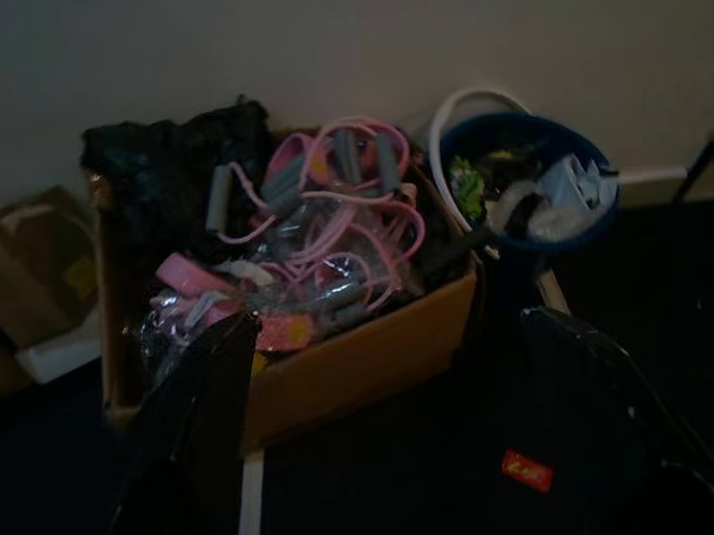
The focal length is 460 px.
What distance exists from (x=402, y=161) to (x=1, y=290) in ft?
2.146

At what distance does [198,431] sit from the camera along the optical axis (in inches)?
2.79

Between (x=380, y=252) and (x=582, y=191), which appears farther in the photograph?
(x=582, y=191)

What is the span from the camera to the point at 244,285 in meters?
0.590

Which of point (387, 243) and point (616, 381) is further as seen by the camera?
point (387, 243)

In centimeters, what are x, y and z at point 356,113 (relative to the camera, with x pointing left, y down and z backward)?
(0.8, -26.8, -78.8)

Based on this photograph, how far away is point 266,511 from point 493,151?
0.717 meters

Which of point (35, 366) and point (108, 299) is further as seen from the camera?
point (35, 366)

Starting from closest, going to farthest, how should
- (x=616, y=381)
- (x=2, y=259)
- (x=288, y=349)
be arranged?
(x=616, y=381), (x=288, y=349), (x=2, y=259)

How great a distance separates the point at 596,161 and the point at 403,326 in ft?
1.467

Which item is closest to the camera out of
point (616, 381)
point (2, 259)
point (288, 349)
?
point (616, 381)

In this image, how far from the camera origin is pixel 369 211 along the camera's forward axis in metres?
0.634

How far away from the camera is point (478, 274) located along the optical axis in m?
0.645

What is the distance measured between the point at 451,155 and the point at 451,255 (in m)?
0.221

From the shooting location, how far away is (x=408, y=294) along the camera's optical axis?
591mm

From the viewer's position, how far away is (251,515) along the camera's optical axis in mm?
732

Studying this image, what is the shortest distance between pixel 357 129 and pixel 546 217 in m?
0.325

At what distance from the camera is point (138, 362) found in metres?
0.583

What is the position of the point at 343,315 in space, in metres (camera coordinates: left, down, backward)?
(0.023, 0.062, -0.578)

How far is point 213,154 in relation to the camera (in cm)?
68.3

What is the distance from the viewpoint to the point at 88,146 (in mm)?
634

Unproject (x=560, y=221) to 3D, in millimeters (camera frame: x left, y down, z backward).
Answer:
(-312, -72, -709)

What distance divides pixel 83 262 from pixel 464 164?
2.261 feet
